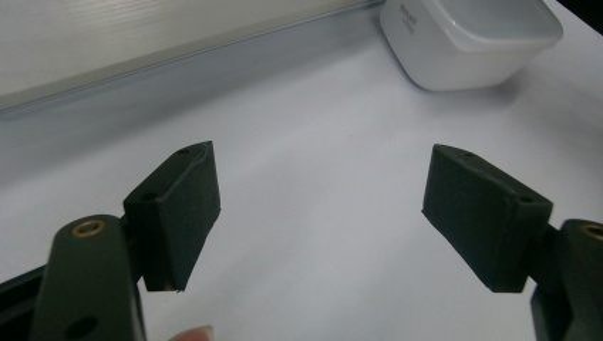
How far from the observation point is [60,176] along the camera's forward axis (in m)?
0.166

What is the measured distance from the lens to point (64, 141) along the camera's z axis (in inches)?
6.89

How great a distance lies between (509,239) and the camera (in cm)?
7.6

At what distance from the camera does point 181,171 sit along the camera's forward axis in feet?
0.277

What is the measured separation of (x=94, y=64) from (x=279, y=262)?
0.164 meters

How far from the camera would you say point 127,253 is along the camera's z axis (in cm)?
6.4

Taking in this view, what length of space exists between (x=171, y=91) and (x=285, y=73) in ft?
0.282

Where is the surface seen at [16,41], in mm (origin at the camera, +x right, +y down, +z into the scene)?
(-168, -76, 181)

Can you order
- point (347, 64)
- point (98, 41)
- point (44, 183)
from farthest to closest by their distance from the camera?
point (347, 64)
point (98, 41)
point (44, 183)

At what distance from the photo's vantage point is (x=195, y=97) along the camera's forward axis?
211 mm

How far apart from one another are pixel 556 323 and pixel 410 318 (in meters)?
0.130

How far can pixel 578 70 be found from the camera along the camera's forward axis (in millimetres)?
365

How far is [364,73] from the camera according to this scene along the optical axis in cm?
26.7

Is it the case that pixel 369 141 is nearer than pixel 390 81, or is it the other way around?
pixel 369 141

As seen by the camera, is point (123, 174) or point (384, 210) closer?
point (123, 174)

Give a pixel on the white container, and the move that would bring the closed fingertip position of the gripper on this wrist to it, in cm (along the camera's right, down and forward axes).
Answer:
(470, 43), offset (12.5, -9.4, 12.8)

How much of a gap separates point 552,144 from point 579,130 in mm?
53

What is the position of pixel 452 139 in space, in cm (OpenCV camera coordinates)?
(12.7, -2.6, 25.9)
